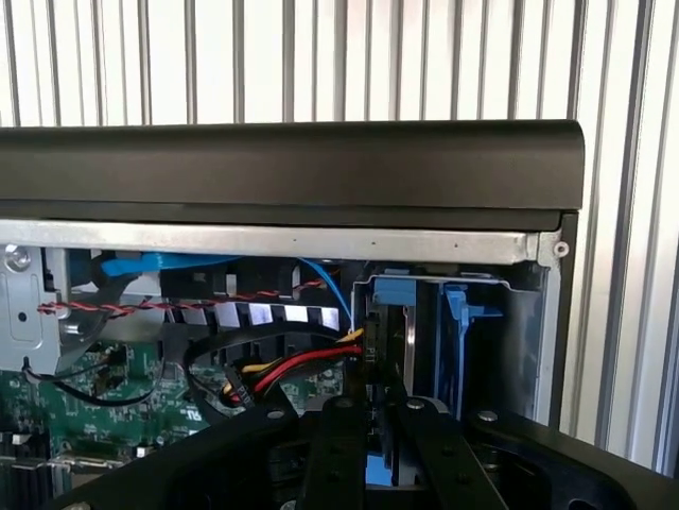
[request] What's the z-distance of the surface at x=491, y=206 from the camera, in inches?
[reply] 5.4
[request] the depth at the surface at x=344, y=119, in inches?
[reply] 12.5
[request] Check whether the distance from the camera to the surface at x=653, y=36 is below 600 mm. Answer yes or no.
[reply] Yes.
